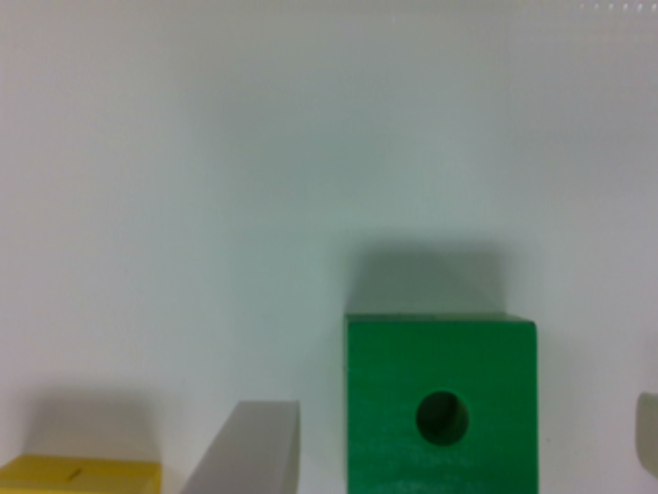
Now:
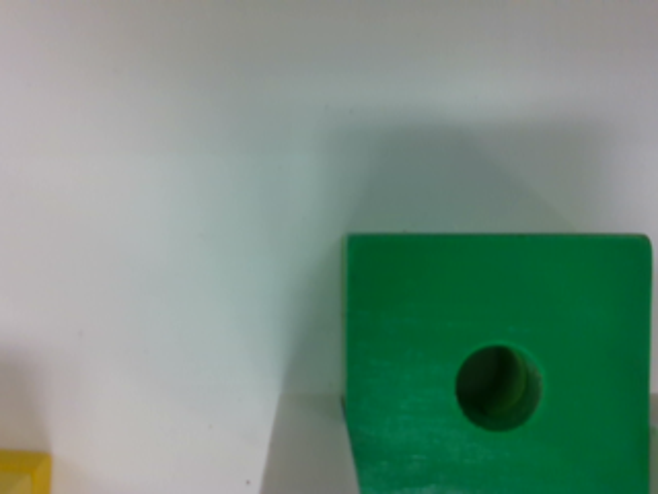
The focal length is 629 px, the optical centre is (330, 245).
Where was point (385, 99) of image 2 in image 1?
[374, 228]
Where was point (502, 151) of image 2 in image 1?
[452, 260]
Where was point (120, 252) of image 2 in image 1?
[204, 330]
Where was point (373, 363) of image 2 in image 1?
[364, 403]
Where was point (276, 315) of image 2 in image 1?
[305, 370]
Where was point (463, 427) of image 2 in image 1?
[421, 443]
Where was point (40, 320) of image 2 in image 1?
[153, 374]
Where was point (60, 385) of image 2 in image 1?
[166, 417]
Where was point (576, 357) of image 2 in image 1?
[490, 399]
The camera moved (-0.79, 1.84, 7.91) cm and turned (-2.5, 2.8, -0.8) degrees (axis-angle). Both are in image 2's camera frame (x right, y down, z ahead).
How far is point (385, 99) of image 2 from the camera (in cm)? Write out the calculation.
In image 1: (374, 228)
Lens distortion: small
Corrected for the turn = (374, 228) rotated by (2.5, -2.8, 0.8) degrees = (344, 201)
Parallax in y = 201 - 99 = 102 px
Pixels from centre = 201 - 245 = -44 px
Depth = (focal length * move down - pixels from centre * move ahead) / parallax = (629 * 1.84 - (-44) * 7.91) / 102 = (1157.36 - (-348.04)) / 102 = 1505.4 / 102 = 14.8 cm
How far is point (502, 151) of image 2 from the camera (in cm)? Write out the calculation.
In image 1: (452, 260)
Lens distortion: small
Corrected for the turn = (452, 260) rotated by (2.5, -2.8, 0.8) degrees = (420, 234)
Parallax in y = 234 - 151 = 83 px
Pixels from centre = 234 - 245 = -11 px
Depth = (focal length * move down - pixels from centre * move ahead) / parallax = (629 * 1.84 - (-11) * 7.91) / 83 = (1157.36 - (-87.01)) / 83 = 1244.37 / 83 = 15.0 cm
